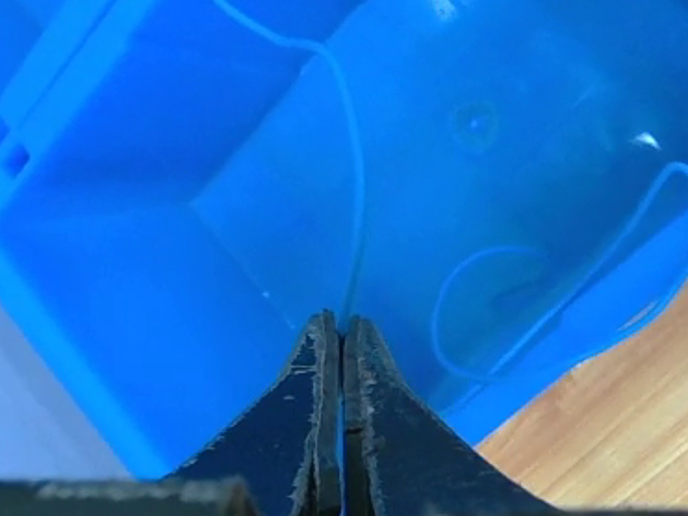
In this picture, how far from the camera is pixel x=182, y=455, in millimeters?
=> That's 237 mm.
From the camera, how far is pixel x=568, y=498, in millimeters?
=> 301 mm from the camera.
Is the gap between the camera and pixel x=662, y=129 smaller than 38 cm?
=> yes
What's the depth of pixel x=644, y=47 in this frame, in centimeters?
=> It's roughly 26.7 cm from the lens.
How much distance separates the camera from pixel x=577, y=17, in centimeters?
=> The camera is 27.4 cm from pixel x=577, y=17.
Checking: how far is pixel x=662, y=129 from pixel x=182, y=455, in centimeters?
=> About 18.8 cm.
